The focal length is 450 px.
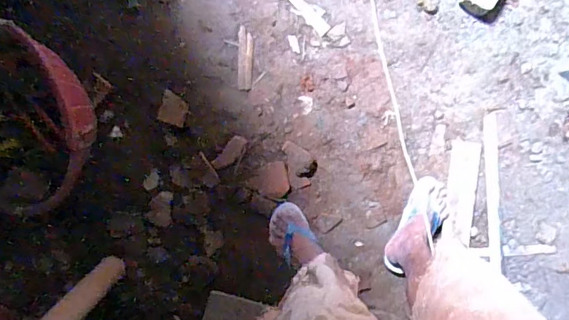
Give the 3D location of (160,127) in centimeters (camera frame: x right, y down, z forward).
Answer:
(-28.9, -7.6, 104.3)

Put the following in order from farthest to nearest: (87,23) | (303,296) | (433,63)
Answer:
(433,63) > (87,23) > (303,296)

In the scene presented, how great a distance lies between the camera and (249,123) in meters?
1.056

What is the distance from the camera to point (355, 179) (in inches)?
42.88

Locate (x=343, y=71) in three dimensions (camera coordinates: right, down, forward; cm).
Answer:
(13.9, -21.0, 105.6)

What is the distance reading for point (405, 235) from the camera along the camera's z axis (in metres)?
1.045

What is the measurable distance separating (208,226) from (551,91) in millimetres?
917

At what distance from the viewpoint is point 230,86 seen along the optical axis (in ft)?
3.421

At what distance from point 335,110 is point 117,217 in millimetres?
570

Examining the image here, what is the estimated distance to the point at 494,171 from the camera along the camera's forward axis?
1.072m

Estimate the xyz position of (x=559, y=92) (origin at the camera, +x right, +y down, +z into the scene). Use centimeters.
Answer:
(68.6, -16.9, 111.3)

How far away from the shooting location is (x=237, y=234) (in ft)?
3.567

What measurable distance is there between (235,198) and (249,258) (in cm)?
15.0

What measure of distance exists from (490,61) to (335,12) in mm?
398

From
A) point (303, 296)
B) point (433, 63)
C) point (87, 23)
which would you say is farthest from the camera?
point (433, 63)

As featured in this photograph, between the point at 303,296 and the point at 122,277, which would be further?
the point at 122,277

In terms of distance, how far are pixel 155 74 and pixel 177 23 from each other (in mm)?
127

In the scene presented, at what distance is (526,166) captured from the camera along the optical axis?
113.1 centimetres

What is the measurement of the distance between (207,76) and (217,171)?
0.739 ft

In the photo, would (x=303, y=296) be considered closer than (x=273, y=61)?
Yes

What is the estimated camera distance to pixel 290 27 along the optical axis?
1.046 meters

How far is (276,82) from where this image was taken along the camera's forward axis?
1.054m
